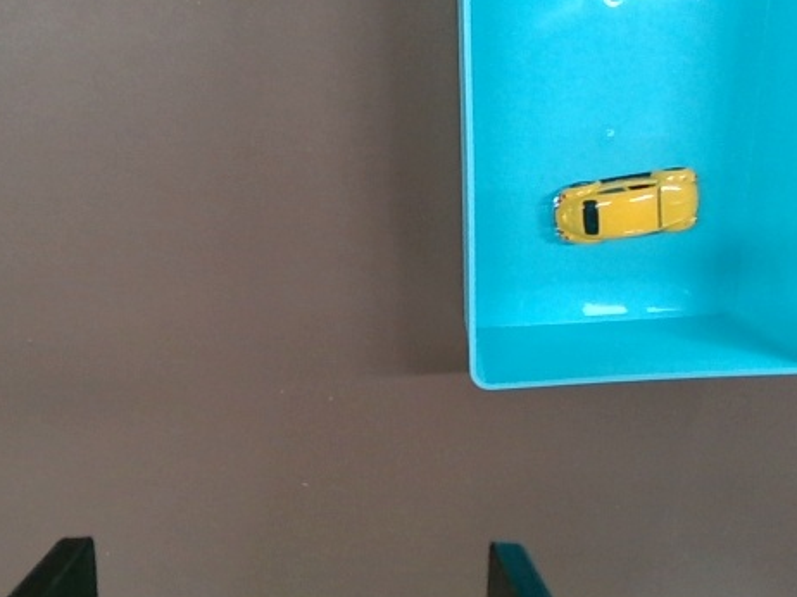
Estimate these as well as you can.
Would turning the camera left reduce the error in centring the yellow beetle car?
no
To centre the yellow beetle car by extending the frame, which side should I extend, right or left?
right
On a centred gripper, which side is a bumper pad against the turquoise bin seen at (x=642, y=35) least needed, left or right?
left
